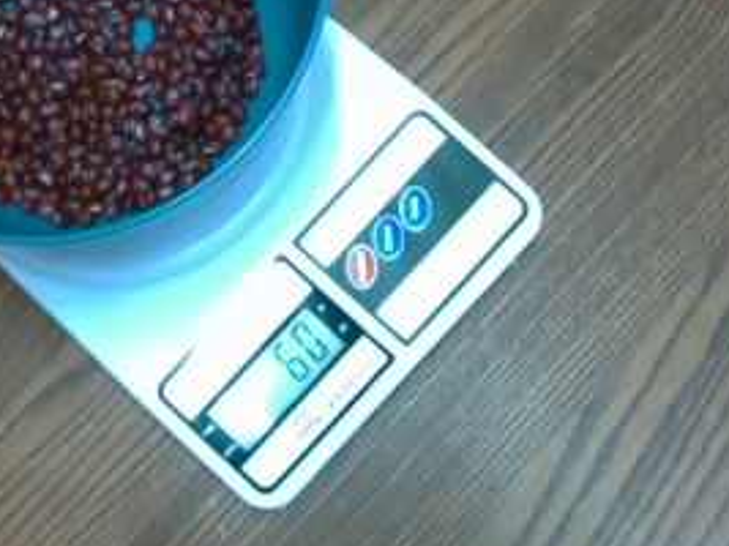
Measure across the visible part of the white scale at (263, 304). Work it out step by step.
Actual span ~ 15.2 cm
Edges: (128, 386), (417, 88)
Span in pixels = sqrt((417 - 128)**2 + (386 - 88)**2) = 415 px
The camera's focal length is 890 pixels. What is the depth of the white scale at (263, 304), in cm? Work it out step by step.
Depth = focal length * actual span / span in pixels = 890 * 15.2 / 415 = 32.6 cm
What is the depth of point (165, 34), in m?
0.31
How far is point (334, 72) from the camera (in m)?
0.33
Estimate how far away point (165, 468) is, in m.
0.34
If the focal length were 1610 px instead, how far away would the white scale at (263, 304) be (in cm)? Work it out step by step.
Depth = focal length * actual span / span in pixels = 1610 * 15.2 / 415 = 59.0 cm
